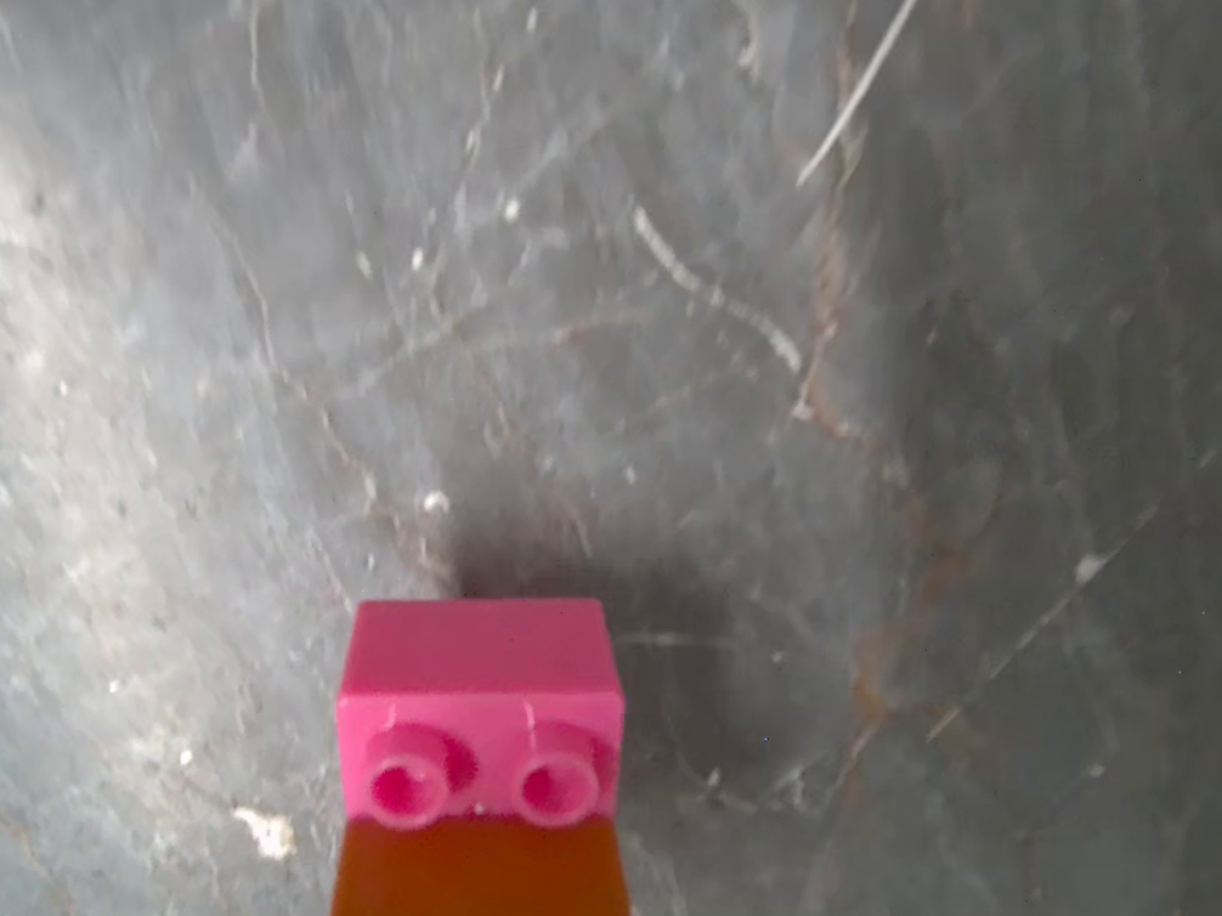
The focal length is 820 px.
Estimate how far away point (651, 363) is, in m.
0.120
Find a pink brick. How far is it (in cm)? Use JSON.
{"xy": [484, 699], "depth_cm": 8.9}
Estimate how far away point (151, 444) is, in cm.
12.1
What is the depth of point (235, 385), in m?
0.119
